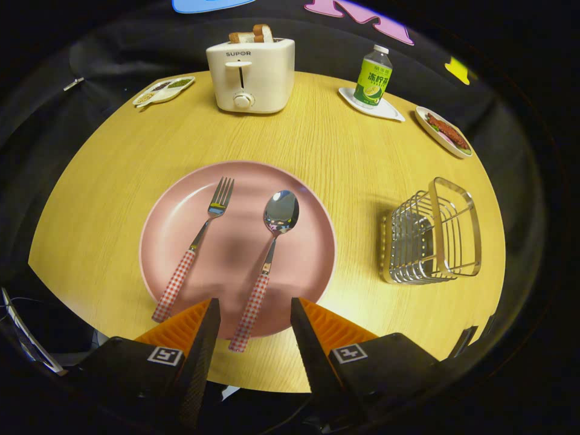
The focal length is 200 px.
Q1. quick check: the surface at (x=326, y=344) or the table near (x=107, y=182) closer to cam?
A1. The surface at (x=326, y=344).

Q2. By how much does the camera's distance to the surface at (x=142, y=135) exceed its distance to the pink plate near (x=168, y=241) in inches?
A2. About 3.4in.

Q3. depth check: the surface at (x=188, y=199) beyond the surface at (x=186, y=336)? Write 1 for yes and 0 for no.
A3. 1

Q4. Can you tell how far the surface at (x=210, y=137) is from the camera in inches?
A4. About 11.0in.

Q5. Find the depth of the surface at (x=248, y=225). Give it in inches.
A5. About 8.6in.

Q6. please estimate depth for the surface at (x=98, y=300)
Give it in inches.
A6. About 6.1in.

